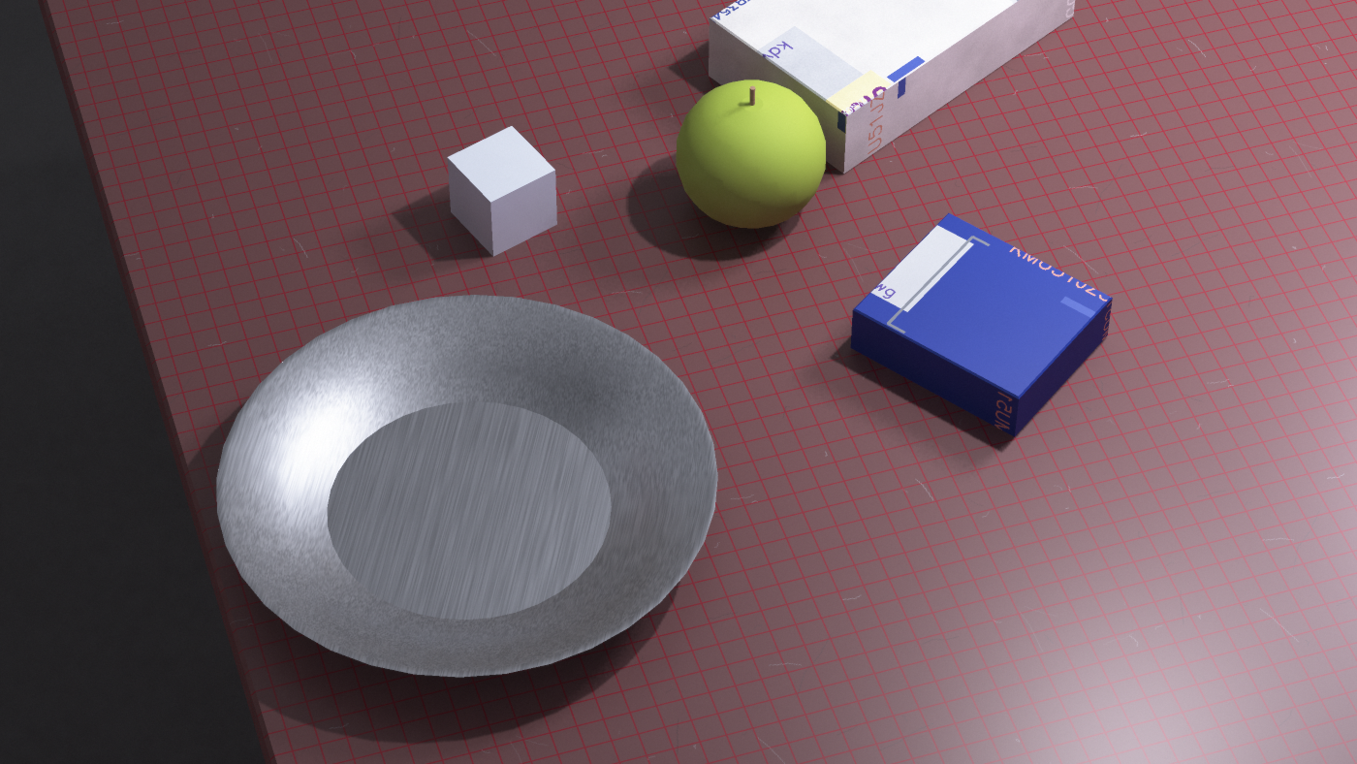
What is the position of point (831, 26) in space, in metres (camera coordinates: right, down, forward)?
(0.074, -0.172, 1.765)

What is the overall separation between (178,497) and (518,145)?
2.749 ft

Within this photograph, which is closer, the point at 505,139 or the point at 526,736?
the point at 526,736

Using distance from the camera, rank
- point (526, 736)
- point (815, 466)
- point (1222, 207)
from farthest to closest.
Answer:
point (1222, 207)
point (815, 466)
point (526, 736)

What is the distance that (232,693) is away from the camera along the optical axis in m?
2.375

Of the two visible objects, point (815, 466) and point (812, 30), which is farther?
point (812, 30)

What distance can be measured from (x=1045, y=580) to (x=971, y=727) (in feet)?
0.286

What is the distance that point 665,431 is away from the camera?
5.318ft

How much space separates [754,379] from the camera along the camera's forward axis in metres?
1.665

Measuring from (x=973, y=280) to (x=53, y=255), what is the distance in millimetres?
1134

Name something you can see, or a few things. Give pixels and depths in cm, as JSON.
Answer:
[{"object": "block", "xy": [502, 190], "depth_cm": 169.5}, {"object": "plate", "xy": [466, 486], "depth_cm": 161.7}]

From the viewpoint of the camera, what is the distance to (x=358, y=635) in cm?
154.4

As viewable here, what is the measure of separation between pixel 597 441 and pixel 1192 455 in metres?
0.267

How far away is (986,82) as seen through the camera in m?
1.797

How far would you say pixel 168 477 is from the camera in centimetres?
249.9

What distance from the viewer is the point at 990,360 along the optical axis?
64.44 inches

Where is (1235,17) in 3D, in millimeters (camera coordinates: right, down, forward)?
(279, -182, 1829)

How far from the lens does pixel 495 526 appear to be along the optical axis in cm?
160.1
